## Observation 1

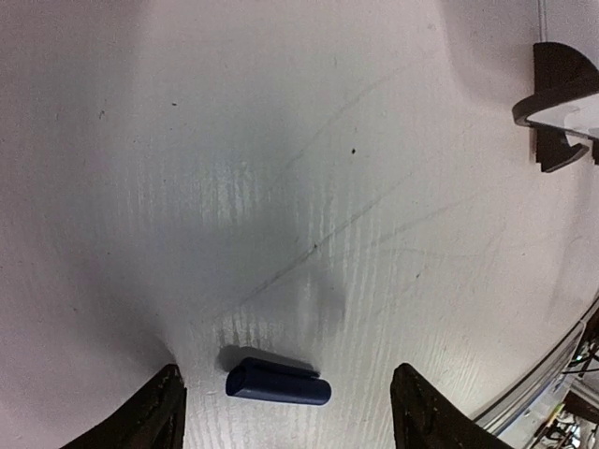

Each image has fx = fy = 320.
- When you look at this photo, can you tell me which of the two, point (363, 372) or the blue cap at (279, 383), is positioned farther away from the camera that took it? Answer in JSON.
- {"value": "point (363, 372)"}
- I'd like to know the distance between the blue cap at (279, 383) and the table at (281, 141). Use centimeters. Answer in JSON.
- {"value_cm": 8.2}
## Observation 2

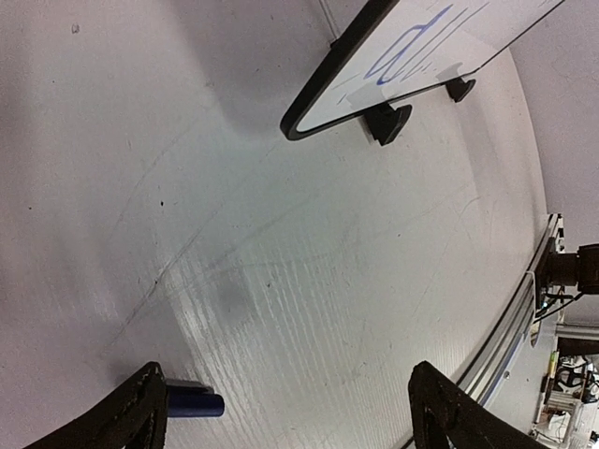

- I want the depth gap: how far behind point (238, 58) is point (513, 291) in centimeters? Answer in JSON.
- {"value_cm": 22.9}
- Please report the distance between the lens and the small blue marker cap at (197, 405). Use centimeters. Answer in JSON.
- {"value_cm": 11.8}
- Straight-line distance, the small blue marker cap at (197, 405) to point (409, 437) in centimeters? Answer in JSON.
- {"value_cm": 20.6}
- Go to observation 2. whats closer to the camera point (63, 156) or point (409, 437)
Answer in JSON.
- {"value": "point (63, 156)"}
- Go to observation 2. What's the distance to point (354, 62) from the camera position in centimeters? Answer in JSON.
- {"value_cm": 9.6}
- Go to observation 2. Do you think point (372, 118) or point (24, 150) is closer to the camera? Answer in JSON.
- {"value": "point (24, 150)"}
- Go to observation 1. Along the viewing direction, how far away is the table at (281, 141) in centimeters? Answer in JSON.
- {"value_cm": 9.0}
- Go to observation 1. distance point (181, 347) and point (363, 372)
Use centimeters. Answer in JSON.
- {"value_cm": 8.4}
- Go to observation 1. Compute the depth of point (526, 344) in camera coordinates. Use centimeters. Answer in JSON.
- {"value_cm": 23.0}
